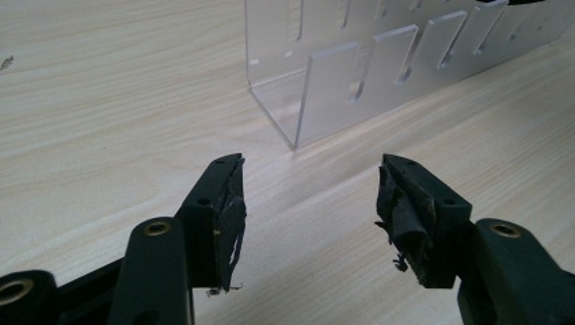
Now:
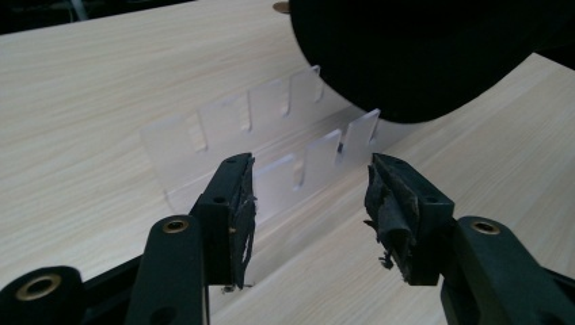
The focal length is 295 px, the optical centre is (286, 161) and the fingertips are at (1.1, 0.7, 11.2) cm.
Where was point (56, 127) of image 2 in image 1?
[136, 20]
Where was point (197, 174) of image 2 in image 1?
[290, 66]
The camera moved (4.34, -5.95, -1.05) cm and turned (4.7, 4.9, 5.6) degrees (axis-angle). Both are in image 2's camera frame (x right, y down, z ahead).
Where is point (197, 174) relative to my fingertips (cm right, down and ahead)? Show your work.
In image 1: (290, 66)
Lens distortion: small
With the camera's turn undone = (290, 66) rotated by (-4.7, -4.9, -5.6) degrees = (257, 93)
Disparity in y = 93 − 174 = -81 px
Pixels from centre = 93 − 161 = -68 px
Depth = (focal length × move down − pixels from centre × move ahead) ÷ disparity = (295 × (-5.95) − (-68) × (-1.05)) ÷ (-81) = (-1755.25 − 71.4) ÷ (-81) = -1826.65 ÷ (-81) = 22.6 cm
Right of the camera = (x − centre x) × depth ÷ focal length = (197 − 286) × 22.6 ÷ 295 = -6.8 cm
Down from the camera = (y − centre y) × depth ÷ focal length = (174 − 161) × 22.6 ÷ 295 = 1.0 cm
From the fingertips = (right, down, depth) − fingertips = (-6.8, 1.0, 22.6) − (1.1, 0.7, 11.2) = (-7.9, 0.3, 11.4) cm
Would the fingertips close on that exact spot? no
